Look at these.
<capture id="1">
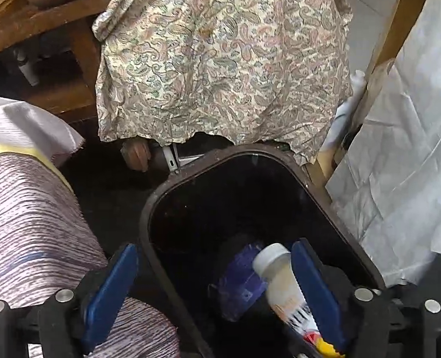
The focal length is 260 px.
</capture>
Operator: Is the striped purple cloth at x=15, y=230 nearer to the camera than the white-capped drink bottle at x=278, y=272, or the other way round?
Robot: the striped purple cloth
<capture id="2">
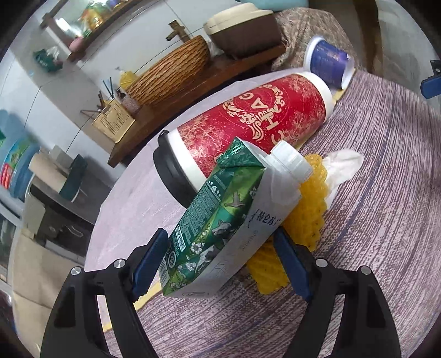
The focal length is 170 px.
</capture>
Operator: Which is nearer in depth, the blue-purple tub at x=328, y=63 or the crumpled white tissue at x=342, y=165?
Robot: the crumpled white tissue
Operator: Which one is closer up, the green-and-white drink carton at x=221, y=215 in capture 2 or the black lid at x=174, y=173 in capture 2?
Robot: the green-and-white drink carton
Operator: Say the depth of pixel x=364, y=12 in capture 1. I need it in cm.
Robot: 59.3 centimeters
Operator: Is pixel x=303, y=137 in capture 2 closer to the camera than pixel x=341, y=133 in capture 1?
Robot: yep
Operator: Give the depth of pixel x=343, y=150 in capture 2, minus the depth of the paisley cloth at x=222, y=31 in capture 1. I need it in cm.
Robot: -28.3 centimeters
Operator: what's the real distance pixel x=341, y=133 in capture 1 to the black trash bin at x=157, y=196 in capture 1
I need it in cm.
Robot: 65.8 centimeters
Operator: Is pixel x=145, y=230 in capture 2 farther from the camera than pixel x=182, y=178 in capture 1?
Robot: nope
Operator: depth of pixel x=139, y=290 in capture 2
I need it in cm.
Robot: 6.3 centimeters
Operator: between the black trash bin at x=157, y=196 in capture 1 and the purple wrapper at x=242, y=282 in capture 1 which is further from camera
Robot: the purple wrapper
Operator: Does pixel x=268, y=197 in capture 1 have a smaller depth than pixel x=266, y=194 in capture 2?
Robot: nope
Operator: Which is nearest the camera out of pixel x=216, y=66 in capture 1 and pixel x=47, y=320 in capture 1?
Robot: pixel x=47, y=320 in capture 1
